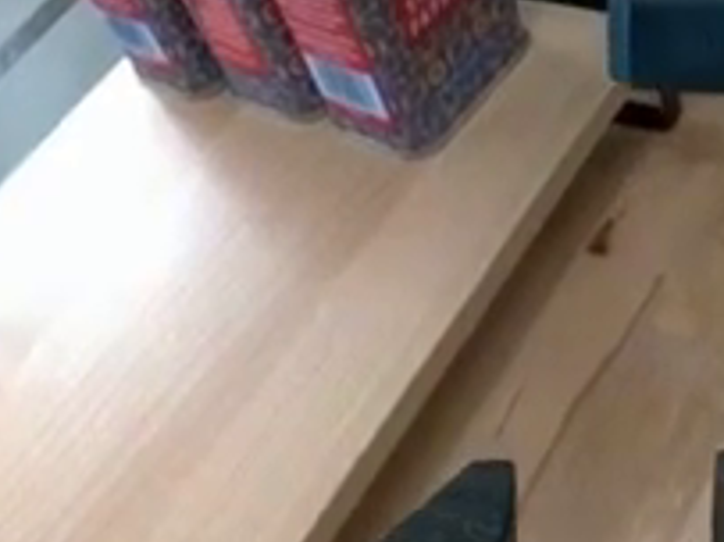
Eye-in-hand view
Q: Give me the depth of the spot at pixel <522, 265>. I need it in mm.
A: 390 millimeters
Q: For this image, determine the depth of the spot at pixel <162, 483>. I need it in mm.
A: 329 millimeters
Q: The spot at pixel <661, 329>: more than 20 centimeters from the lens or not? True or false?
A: true
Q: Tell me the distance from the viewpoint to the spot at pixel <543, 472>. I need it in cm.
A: 33.7 centimeters
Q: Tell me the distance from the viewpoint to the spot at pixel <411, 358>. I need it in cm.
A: 32.7 centimeters
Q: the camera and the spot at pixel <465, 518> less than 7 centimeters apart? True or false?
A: false
